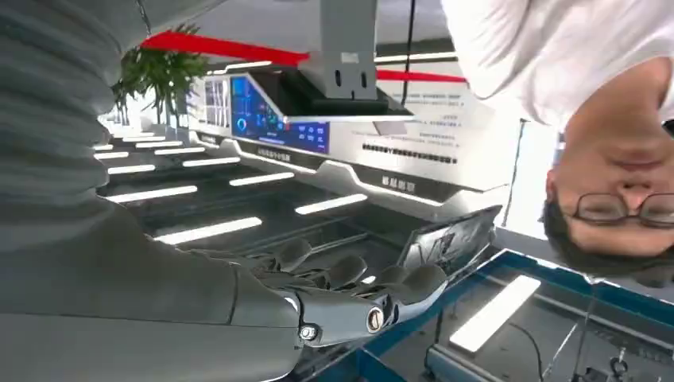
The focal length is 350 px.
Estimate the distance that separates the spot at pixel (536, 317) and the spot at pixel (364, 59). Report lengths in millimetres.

About 3481 millimetres apart.

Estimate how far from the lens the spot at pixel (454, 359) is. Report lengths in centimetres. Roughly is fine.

Maybe 215 centimetres.

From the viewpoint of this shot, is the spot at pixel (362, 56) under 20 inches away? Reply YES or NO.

NO

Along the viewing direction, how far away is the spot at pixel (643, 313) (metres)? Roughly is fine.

It's roughly 2.99 metres from the lens.

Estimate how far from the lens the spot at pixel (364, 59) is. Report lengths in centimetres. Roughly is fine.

The camera is 109 centimetres from the spot at pixel (364, 59).

